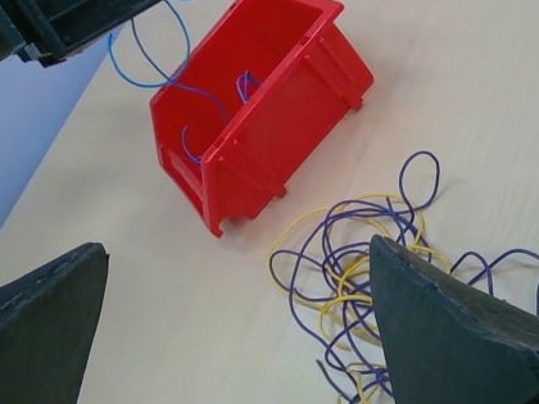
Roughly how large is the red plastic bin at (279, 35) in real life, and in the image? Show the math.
Actual size ~ 19.0 cm
Edges: (181, 187), (341, 3)
Size in the image = sqrt((341 - 181)**2 + (187 - 3)**2) = 244 px
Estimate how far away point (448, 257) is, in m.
0.29
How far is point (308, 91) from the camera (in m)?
0.36
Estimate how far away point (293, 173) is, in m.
0.40
